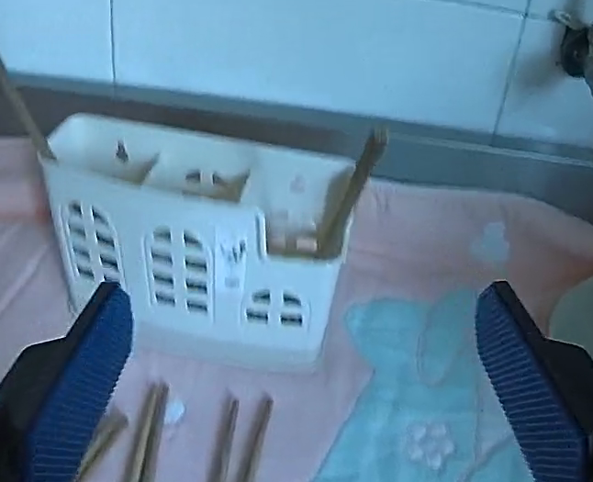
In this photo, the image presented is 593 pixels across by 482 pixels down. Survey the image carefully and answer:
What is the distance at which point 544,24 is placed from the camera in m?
0.39

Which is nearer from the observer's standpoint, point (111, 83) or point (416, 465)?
point (416, 465)

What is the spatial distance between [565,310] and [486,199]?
0.12 m

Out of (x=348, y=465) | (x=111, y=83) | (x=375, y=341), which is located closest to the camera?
(x=348, y=465)

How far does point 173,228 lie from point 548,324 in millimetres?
310

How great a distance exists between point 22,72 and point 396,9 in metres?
0.34

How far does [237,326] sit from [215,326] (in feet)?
0.05

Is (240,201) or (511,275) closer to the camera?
(240,201)

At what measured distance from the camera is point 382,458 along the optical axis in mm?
350

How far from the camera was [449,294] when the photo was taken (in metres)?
0.47

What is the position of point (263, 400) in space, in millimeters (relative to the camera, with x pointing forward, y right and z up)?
(378, -22, -110)

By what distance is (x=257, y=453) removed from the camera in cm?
34.2

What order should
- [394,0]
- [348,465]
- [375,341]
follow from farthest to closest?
[375,341], [394,0], [348,465]

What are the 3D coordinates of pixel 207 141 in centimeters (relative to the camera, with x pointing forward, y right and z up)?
(35.8, -5.7, 6.3)

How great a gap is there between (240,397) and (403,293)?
0.17 meters

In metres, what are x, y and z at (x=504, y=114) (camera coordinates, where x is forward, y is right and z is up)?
(0.443, 0.175, 0.102)

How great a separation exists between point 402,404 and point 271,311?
0.383 feet

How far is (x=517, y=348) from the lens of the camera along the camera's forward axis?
0.10 metres

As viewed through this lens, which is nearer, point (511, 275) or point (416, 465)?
point (416, 465)

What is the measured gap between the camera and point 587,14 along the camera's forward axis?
377 mm

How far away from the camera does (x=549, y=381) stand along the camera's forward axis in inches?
3.29

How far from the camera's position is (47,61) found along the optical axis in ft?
1.49

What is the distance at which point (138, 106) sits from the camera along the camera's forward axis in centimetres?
44.7
